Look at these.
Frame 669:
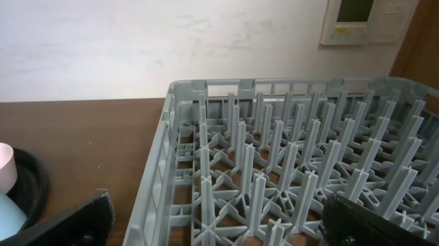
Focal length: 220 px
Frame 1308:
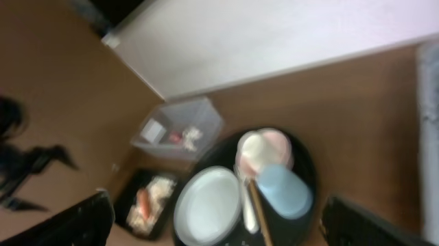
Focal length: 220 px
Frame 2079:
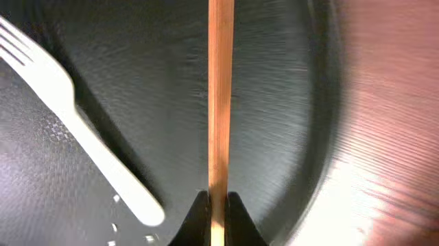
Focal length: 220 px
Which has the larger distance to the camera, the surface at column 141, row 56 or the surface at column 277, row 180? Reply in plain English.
It's the surface at column 277, row 180.
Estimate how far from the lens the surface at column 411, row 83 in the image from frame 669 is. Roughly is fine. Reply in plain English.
17 inches or so.
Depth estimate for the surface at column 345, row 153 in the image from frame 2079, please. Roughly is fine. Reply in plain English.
I'd say 6 inches.
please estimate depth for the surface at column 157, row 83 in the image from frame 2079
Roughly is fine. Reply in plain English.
Estimated at 5 inches.
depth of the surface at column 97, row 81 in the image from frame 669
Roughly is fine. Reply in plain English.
Close to 23 inches.
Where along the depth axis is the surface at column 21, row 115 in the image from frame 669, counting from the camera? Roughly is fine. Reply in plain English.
Somewhere near 21 inches.
